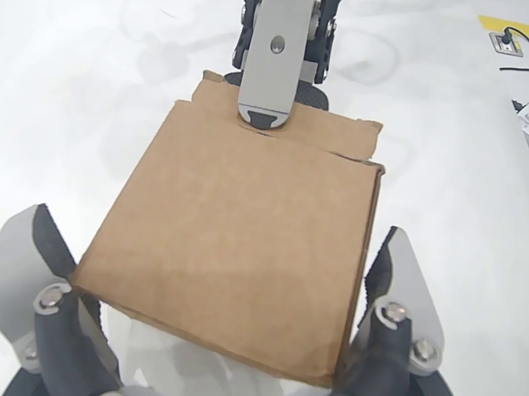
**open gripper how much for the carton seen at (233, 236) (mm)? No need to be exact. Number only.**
83

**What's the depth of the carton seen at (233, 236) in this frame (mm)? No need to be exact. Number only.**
97

